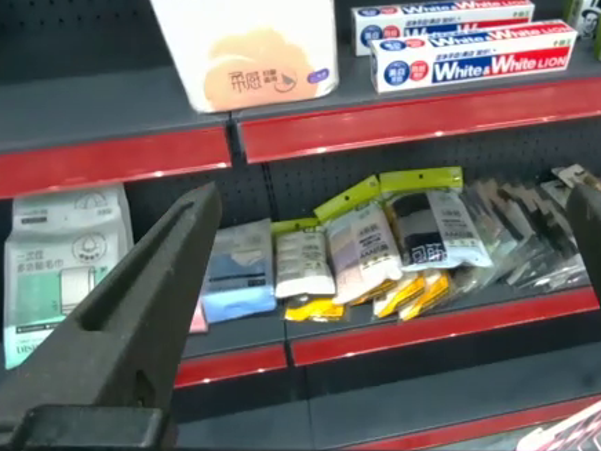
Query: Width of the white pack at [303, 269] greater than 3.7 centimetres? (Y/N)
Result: Y.
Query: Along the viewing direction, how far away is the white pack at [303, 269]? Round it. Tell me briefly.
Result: Relative to the camera, the white pack at [303, 269] sits at a depth of 79 centimetres.
